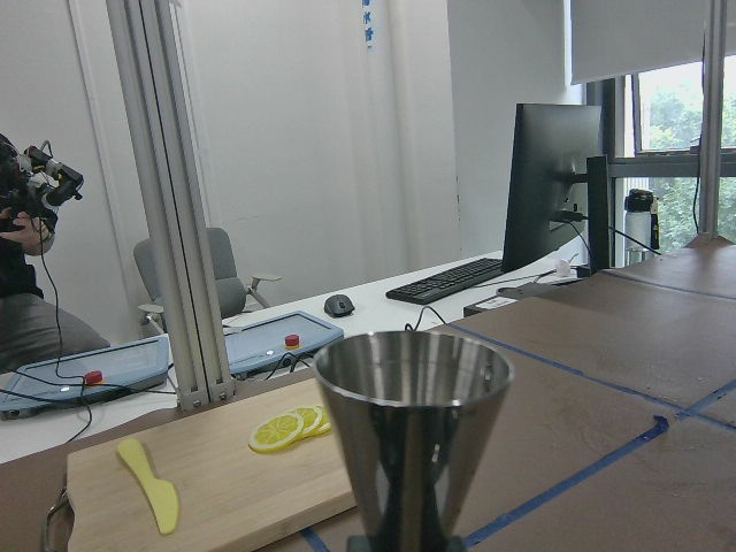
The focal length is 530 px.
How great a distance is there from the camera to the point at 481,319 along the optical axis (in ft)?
2.95

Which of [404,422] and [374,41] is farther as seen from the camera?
[374,41]

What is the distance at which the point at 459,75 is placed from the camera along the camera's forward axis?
7.671 feet

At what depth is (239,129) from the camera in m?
2.57

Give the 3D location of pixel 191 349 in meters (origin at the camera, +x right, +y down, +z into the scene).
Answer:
(-0.214, 0.085, 0.645)

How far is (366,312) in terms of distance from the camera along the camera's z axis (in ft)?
4.39

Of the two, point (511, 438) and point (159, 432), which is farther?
point (159, 432)

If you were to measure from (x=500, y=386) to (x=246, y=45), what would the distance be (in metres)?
2.68

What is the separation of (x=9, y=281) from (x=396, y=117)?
1841 mm

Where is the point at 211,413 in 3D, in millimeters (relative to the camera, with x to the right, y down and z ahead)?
(-183, 156, 622)

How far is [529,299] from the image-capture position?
979 millimetres

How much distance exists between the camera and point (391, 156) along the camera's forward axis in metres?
2.71

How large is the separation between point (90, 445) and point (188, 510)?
221mm

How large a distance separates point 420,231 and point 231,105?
1.09m

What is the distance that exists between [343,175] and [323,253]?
437 mm

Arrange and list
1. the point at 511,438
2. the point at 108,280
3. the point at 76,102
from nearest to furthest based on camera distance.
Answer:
the point at 511,438, the point at 76,102, the point at 108,280

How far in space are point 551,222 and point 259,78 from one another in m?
1.89

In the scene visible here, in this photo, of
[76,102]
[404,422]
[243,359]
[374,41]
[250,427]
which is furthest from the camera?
[374,41]

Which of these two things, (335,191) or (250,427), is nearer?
(250,427)

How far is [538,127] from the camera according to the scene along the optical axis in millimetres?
1016

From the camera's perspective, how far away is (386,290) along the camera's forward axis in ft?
4.99

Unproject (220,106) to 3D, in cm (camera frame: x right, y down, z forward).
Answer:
(-69.4, -80.8, 250.2)

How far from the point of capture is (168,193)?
0.61m
